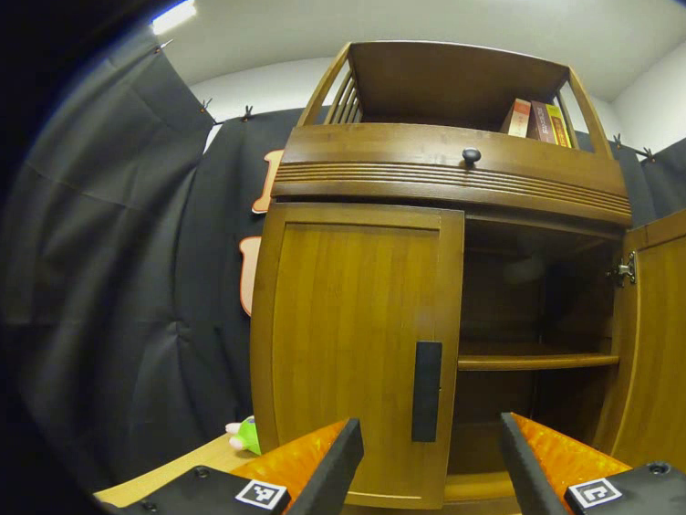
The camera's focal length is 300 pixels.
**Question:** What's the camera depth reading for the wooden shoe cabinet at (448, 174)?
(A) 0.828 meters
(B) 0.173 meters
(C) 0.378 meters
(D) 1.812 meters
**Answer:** C

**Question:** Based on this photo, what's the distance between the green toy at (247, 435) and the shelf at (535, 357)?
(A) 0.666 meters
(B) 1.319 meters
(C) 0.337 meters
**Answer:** A

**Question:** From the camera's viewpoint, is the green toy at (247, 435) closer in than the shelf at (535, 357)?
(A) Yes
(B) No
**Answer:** B

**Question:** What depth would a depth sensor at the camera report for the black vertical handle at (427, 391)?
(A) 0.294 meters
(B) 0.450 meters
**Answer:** A

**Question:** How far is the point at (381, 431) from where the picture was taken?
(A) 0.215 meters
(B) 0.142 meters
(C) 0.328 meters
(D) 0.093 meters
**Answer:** C

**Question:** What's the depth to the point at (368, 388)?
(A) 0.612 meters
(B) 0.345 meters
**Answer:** B

